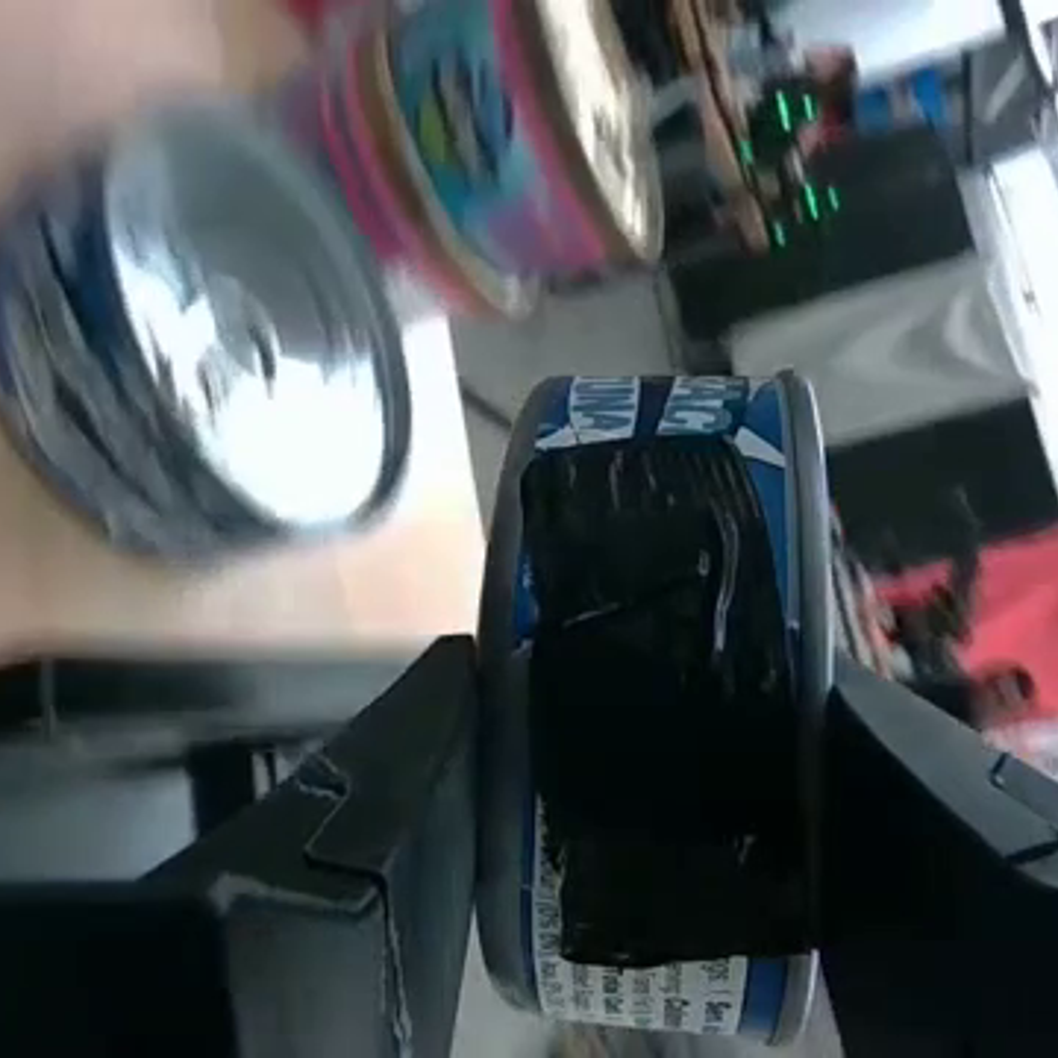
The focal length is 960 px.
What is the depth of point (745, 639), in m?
0.091
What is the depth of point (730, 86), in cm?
333.8
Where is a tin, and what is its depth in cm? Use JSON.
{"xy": [515, 83], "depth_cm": 21.4}
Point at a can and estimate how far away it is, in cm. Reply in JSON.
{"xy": [189, 336], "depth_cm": 15.6}
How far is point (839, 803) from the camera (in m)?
0.083
